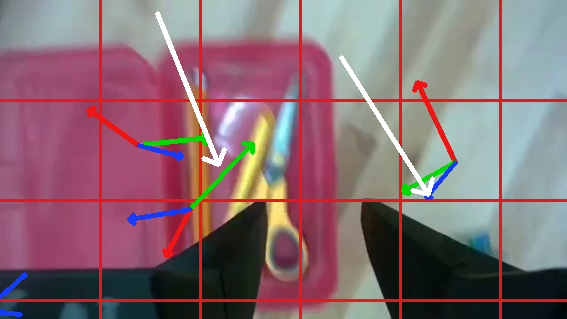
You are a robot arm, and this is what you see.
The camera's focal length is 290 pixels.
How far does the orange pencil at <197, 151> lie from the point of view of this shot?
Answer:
25.6 centimetres or so.
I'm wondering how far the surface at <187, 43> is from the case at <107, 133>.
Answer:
My estimate is 10.8 centimetres.
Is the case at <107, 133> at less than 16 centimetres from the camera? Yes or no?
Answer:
No.
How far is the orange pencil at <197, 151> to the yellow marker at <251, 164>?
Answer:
Somewhere around 5.0 centimetres.
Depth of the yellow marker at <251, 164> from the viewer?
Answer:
Estimated at 25.5 centimetres.
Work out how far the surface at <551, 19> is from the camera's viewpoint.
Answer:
I'd estimate 26.7 centimetres.
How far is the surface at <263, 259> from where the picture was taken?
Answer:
About 9.8 centimetres from the camera.
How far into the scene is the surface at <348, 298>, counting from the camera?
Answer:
Around 27.2 centimetres.
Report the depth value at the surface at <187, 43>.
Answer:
That's 26.0 centimetres.
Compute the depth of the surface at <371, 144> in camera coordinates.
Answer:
26.8 centimetres.
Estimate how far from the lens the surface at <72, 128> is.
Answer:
25.4 centimetres or so.
